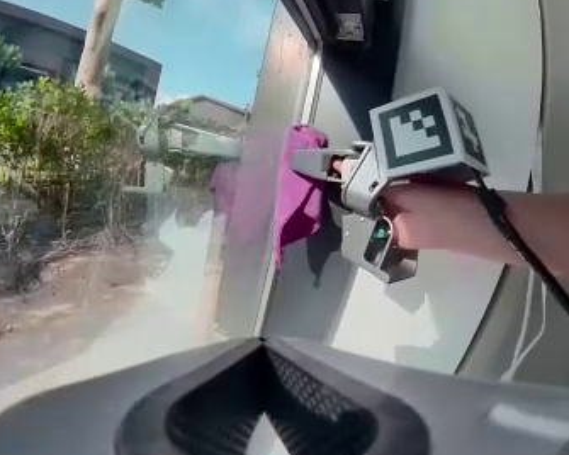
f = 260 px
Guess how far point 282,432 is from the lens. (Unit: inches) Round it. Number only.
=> 4
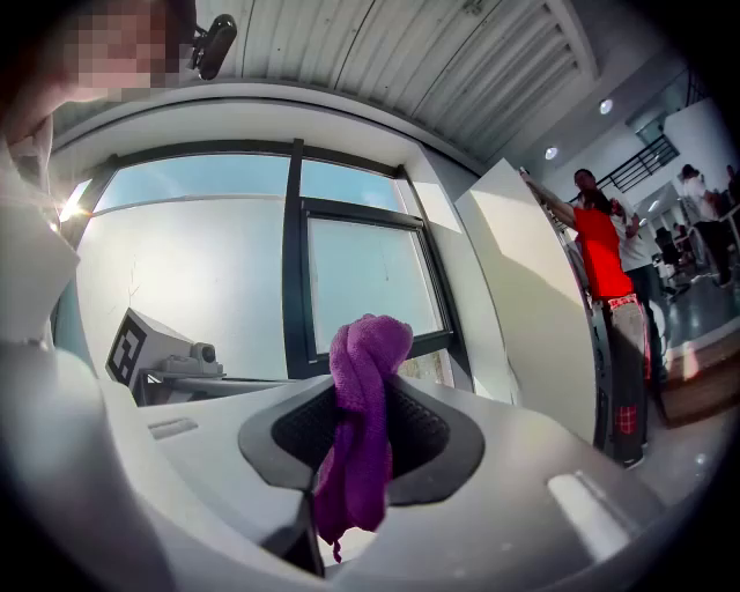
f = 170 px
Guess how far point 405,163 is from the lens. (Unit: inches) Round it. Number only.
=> 57
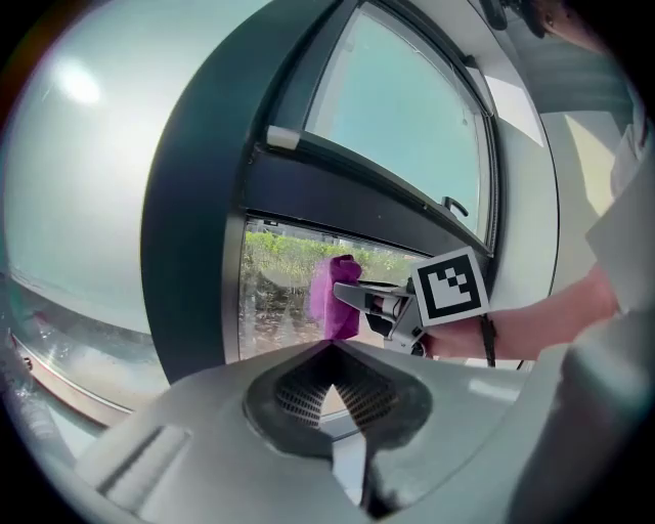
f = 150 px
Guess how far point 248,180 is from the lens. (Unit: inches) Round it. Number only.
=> 5
